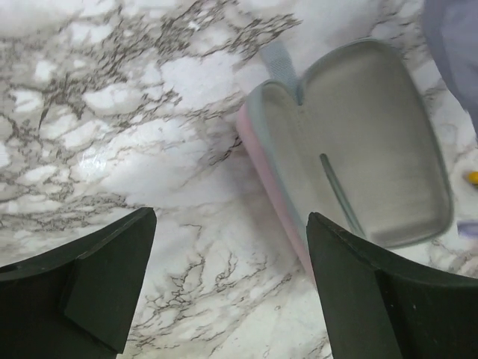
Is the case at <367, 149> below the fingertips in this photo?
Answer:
No.
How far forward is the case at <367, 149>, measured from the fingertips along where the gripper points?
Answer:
About 4.5in.
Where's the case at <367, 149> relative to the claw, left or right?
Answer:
Right.
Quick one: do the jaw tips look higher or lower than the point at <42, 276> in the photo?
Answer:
Higher.
